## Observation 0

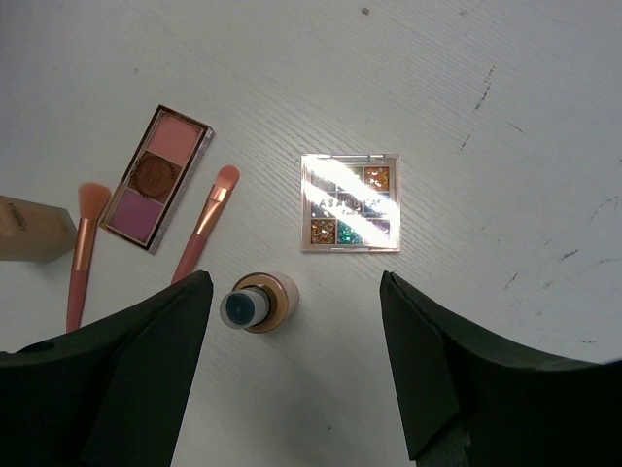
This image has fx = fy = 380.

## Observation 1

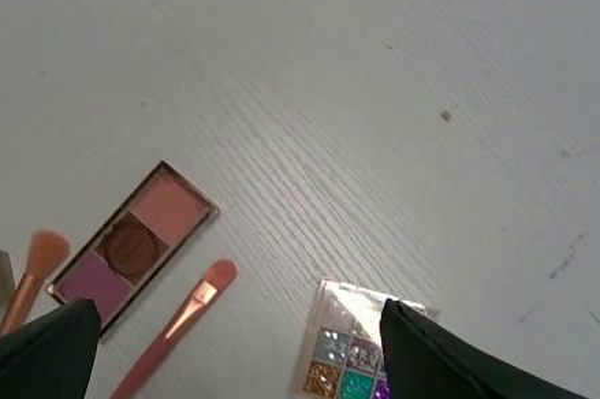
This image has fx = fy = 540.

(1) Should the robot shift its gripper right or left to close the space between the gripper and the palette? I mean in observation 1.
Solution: Left
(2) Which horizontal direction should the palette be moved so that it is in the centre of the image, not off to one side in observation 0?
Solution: Right
